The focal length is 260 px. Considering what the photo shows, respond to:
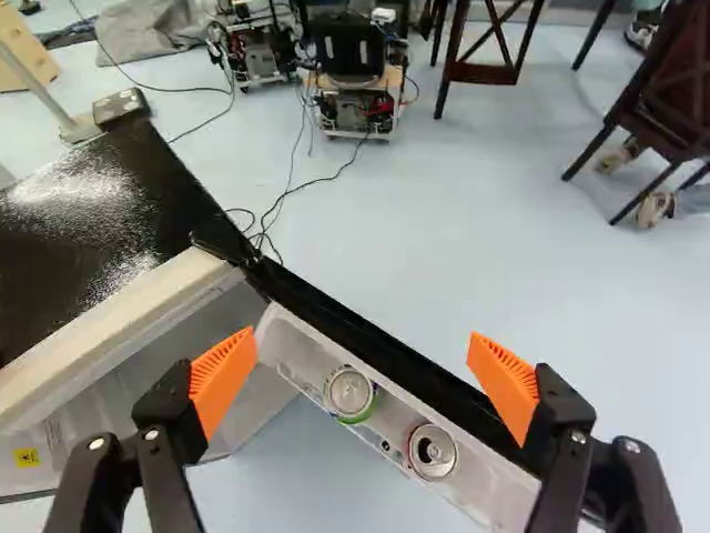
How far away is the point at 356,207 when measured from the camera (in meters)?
1.429

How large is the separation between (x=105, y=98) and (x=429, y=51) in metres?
2.510

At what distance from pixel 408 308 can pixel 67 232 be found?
100.6 centimetres

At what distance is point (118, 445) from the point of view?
4.00 inches

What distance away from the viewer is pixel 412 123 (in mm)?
1744

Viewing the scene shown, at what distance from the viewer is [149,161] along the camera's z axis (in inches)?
16.23

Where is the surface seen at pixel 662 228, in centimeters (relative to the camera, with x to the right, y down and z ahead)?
(150.1, -25.1, 130.0)

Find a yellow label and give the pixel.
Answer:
(24,455)

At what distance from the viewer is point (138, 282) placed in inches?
12.22

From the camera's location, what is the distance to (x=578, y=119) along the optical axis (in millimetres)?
1698

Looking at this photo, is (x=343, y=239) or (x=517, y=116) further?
(x=517, y=116)

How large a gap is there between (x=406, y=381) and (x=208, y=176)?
5.903ft

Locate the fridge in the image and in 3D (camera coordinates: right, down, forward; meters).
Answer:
(123,324), at (-0.264, 0.051, 0.287)

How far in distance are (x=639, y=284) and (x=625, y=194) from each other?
56.5 centimetres

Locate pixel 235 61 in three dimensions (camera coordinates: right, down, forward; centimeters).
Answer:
(-91.4, -151.9, 184.0)

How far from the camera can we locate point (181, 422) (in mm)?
108

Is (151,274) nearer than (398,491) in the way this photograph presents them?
Yes

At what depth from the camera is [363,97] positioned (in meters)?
1.434

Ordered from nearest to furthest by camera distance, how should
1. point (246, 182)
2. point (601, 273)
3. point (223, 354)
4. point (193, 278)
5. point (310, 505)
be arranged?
1. point (223, 354)
2. point (193, 278)
3. point (310, 505)
4. point (601, 273)
5. point (246, 182)
